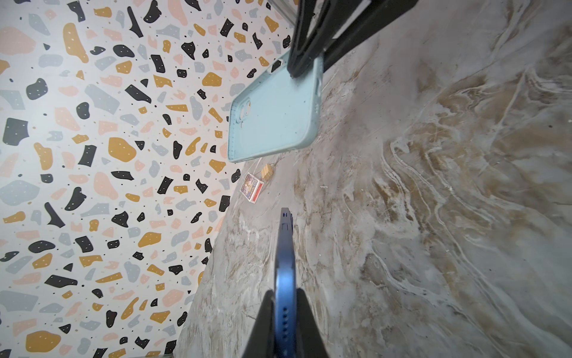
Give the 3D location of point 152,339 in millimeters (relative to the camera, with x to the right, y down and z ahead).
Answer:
(-426, 459, 656)

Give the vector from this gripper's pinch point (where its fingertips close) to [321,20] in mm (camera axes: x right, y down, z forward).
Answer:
(25, -149, 30)

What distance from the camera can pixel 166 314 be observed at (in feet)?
2.19

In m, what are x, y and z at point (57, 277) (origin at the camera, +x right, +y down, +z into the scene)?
(-0.580, 0.213, 0.516)

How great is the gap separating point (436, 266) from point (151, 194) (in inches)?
26.70

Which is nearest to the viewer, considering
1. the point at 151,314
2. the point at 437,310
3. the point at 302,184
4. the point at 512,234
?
the point at 512,234

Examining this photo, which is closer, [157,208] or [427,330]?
[427,330]

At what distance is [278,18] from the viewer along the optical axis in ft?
2.34

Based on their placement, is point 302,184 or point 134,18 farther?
point 134,18

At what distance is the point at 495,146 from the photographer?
19.7 centimetres

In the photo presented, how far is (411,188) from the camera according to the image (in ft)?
0.80

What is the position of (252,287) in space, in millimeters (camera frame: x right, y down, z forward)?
(-64, 199, 434)

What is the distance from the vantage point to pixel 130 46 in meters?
0.53

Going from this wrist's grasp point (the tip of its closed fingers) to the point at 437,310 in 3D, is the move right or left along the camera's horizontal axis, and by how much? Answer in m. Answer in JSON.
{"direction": "right", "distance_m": 0.150}

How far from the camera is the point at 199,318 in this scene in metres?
0.59

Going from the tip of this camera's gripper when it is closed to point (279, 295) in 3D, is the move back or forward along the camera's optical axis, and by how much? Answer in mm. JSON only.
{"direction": "back", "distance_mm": 26}

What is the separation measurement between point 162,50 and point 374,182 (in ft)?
2.12

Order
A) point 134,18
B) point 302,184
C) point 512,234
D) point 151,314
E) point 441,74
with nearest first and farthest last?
point 512,234 → point 441,74 → point 302,184 → point 134,18 → point 151,314

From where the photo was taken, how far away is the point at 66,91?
480 mm

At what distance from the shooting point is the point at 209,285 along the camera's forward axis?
608mm

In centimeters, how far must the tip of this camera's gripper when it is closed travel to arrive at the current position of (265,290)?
33.5

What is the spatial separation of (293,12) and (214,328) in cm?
95.4

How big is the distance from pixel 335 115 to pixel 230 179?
44.3 centimetres

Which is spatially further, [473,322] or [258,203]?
[258,203]

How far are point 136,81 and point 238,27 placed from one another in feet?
1.15

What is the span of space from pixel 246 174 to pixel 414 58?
0.49 meters

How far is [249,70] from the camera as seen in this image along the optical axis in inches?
27.20
